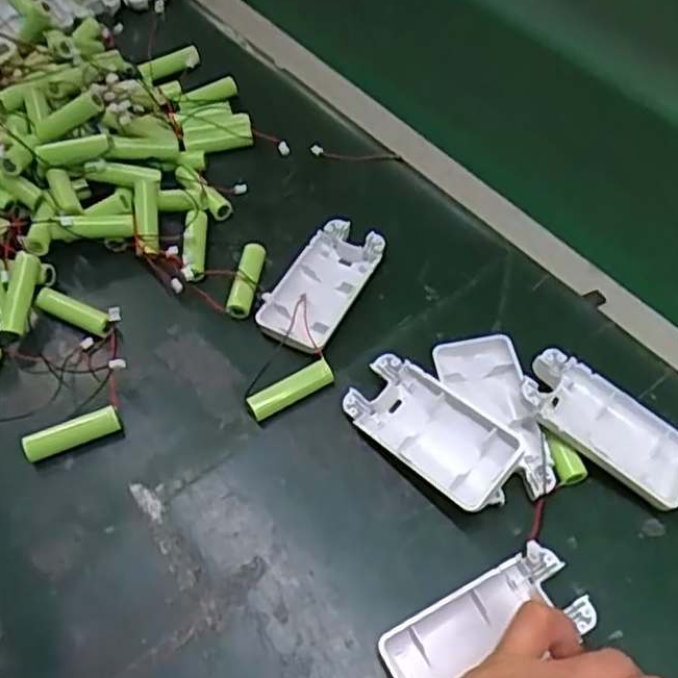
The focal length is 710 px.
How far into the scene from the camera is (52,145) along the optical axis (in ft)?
1.548

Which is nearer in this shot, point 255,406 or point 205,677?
point 205,677

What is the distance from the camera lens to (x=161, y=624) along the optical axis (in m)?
0.335

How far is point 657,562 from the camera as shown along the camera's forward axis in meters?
0.352

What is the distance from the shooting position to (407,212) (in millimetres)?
478

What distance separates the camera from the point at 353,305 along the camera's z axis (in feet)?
1.420

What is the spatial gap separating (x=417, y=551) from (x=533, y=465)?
0.075 meters

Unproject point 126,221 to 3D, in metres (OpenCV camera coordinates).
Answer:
(-0.135, -0.075, 0.453)

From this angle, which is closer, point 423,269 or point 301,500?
point 301,500

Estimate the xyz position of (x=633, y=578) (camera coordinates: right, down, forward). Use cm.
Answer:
(14.4, 11.7, 34.8)

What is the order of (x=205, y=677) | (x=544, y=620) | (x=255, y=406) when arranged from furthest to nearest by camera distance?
(x=255, y=406), (x=205, y=677), (x=544, y=620)

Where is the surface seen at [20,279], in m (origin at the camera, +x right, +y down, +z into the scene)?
(-0.195, -0.036, 0.438)

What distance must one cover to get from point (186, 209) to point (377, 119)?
0.151 m

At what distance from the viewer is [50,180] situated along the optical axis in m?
0.485

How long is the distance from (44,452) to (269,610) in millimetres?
149

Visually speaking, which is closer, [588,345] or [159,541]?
[159,541]

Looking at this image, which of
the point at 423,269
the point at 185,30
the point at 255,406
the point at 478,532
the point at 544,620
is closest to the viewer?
the point at 544,620

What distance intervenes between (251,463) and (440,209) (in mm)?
216

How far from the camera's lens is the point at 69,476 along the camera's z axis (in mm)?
376

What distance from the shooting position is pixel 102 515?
0.364 m

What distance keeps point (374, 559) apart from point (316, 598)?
3.3cm

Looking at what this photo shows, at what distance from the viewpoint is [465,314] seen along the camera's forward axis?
0.435m

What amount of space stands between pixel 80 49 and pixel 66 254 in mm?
173
